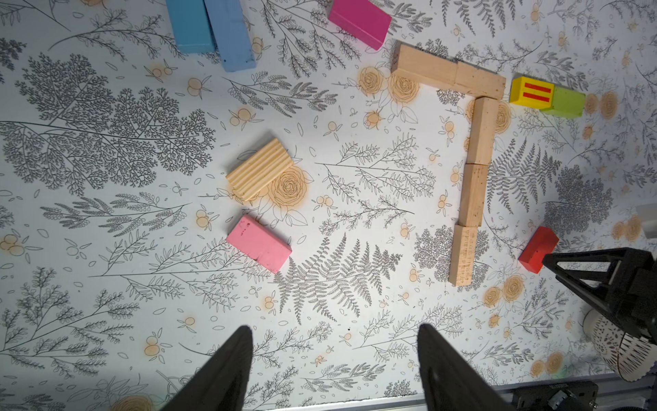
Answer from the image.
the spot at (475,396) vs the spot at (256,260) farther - The spot at (256,260)
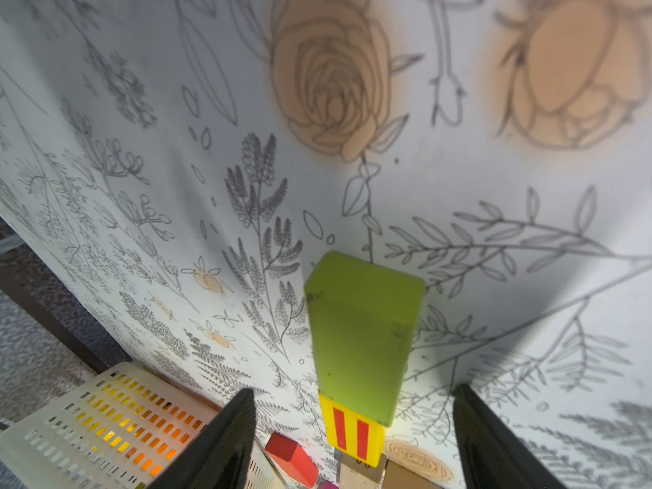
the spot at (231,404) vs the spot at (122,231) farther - The spot at (122,231)
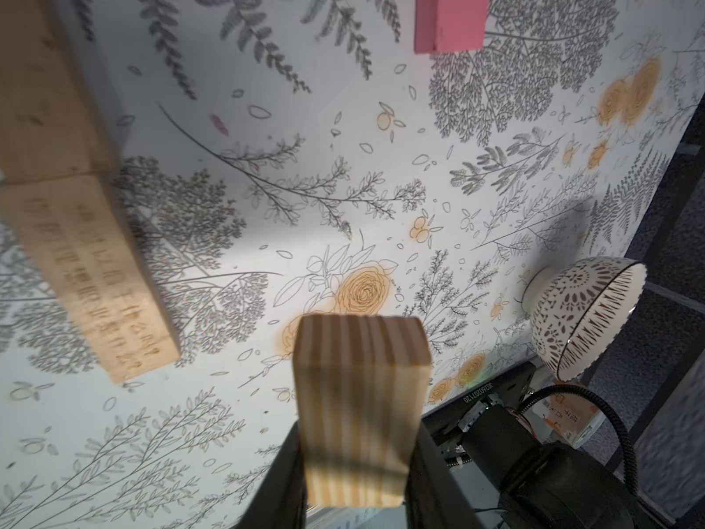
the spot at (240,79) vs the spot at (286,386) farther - The spot at (286,386)
